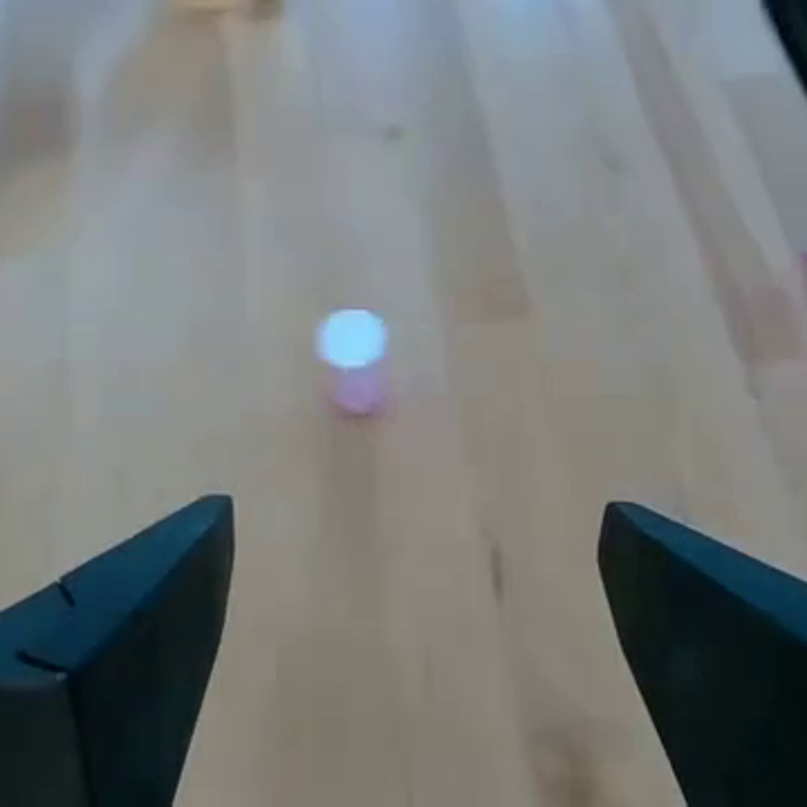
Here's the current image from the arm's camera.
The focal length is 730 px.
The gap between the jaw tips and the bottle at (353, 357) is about 18 centimeters.
